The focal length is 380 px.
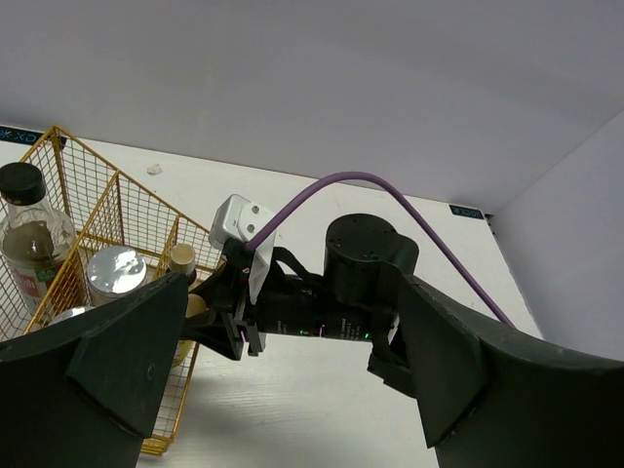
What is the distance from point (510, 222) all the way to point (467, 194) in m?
0.16

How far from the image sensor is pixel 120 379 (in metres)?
0.10

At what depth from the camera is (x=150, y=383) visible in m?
0.12

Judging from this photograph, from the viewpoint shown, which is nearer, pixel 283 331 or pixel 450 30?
pixel 283 331

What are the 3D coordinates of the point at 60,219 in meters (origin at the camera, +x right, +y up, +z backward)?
(-0.244, 0.018, -0.380)

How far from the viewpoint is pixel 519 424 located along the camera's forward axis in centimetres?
6.4

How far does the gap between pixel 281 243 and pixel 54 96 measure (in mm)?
454

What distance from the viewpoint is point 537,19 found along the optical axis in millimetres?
607

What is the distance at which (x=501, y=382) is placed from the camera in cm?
7.0

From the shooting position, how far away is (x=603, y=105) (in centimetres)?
77.6

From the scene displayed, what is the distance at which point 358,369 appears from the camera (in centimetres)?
63.9

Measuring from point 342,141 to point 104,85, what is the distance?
437 millimetres

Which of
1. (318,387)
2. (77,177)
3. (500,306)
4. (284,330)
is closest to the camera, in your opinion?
(284,330)

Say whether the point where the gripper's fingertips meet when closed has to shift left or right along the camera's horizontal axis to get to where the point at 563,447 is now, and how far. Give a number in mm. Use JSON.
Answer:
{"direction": "right", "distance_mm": 44}

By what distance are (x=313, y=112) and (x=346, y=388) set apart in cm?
48.7

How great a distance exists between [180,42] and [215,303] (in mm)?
454

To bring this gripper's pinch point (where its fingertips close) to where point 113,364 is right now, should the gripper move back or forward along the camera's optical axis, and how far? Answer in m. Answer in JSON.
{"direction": "back", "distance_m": 0.055}

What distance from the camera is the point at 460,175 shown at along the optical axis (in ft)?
2.98

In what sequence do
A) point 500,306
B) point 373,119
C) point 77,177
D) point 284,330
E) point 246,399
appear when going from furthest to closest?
1. point 500,306
2. point 373,119
3. point 77,177
4. point 246,399
5. point 284,330

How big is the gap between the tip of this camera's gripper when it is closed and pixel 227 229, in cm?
13.8

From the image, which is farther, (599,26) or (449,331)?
(599,26)

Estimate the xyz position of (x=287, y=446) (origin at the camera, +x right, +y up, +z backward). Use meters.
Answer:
(-0.025, -0.292, -0.533)

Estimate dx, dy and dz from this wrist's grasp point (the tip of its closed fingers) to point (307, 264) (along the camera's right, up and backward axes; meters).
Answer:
(0.011, -0.034, -0.572)

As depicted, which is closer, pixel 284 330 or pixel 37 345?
pixel 37 345

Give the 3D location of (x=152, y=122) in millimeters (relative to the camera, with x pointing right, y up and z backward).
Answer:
(-275, 209, -689)

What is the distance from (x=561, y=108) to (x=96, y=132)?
2.975 ft

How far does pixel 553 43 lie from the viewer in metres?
0.65
